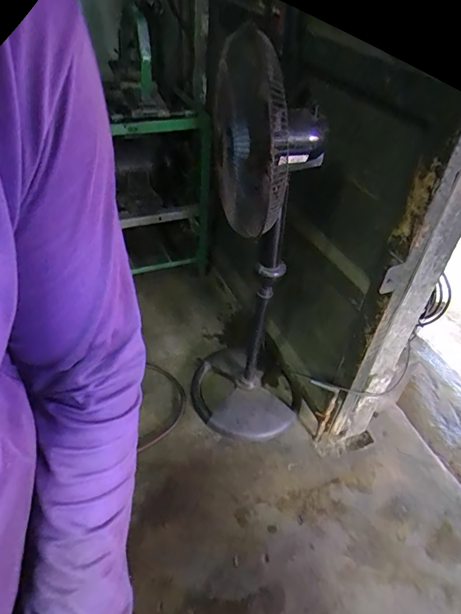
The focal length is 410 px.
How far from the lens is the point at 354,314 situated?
115.5 cm

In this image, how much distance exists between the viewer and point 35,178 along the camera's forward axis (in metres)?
0.188

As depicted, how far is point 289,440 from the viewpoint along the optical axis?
1.441 metres

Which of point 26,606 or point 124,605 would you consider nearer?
point 26,606

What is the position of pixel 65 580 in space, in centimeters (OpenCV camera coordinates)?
(-12.2, 20.1, 30.4)

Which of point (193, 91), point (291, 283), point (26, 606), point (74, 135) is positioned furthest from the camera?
point (193, 91)

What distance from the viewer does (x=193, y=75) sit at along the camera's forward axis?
1905 mm

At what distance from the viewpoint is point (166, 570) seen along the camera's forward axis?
1.131 meters

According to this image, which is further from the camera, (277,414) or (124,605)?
(277,414)

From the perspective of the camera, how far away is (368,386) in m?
1.283

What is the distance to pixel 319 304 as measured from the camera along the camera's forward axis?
1.361 meters

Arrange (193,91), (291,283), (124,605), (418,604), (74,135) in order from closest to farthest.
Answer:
(74,135)
(124,605)
(418,604)
(291,283)
(193,91)

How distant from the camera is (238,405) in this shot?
1.462 meters

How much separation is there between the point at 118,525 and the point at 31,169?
285 millimetres

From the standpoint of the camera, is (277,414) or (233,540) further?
(277,414)

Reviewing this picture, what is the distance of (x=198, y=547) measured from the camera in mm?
1165

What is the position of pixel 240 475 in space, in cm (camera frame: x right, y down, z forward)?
(3.2, 54.3, 133.1)

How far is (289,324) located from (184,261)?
25.30 inches

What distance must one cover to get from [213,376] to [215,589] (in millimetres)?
684

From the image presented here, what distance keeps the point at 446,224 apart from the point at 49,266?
36.35 inches

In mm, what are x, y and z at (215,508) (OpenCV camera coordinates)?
(-44, 604, 1237)

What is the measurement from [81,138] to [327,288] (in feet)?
3.750
